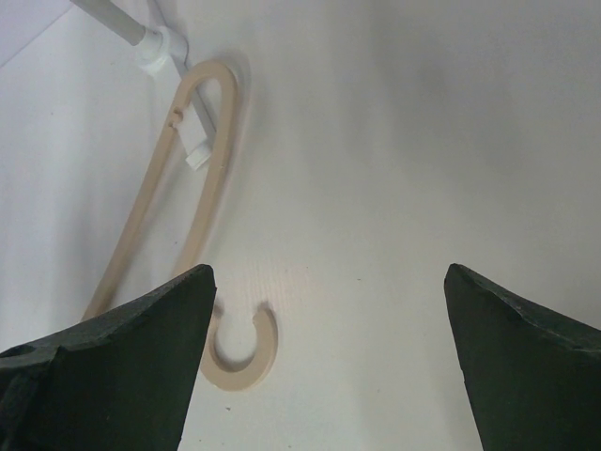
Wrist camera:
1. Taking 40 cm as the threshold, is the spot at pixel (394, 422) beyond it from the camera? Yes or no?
No.
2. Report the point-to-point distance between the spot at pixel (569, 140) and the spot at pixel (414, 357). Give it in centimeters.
Measured in 3D, the distance from the spot at pixel (569, 140) to the spot at pixel (414, 357) is 17.4 cm.
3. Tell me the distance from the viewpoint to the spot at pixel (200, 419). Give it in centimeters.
The camera is separated from the spot at pixel (200, 419) by 34.7 cm.
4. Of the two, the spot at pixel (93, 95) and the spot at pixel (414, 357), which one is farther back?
Measured from the camera, the farther of the spot at pixel (93, 95) and the spot at pixel (414, 357) is the spot at pixel (93, 95).
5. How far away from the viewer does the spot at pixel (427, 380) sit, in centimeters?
The spot at pixel (427, 380) has a depth from the camera of 25.9 cm.
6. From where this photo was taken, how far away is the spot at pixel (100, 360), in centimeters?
The distance between the camera and the spot at pixel (100, 360) comes out to 7.9 cm.
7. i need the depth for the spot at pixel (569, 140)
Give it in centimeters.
The spot at pixel (569, 140) lies at roughly 24.5 cm from the camera.
